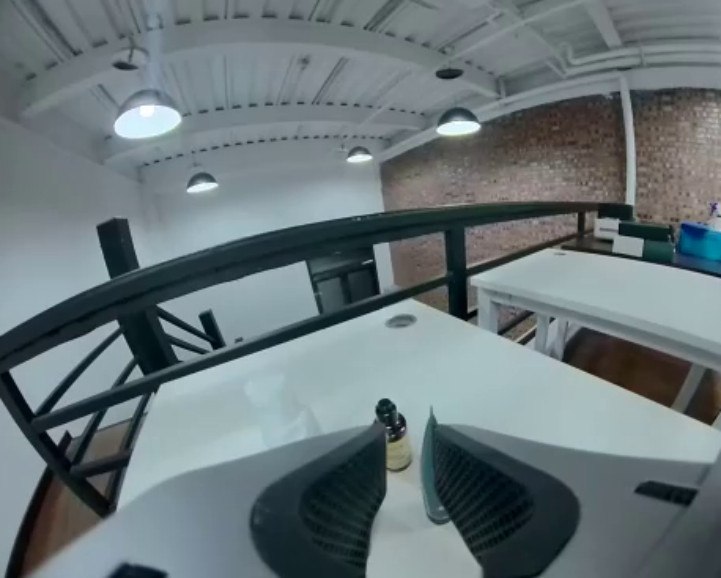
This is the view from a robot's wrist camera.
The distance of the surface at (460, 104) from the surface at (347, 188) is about 3.2 meters.
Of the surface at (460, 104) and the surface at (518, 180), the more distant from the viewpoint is the surface at (460, 104).
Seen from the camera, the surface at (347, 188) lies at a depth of 5.8 meters.
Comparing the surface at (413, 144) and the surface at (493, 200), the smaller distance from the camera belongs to the surface at (493, 200).
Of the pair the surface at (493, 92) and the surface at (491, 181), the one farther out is the surface at (491, 181).
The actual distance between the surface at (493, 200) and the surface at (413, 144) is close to 2.3 meters.
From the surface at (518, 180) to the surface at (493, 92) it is 1.4 meters.
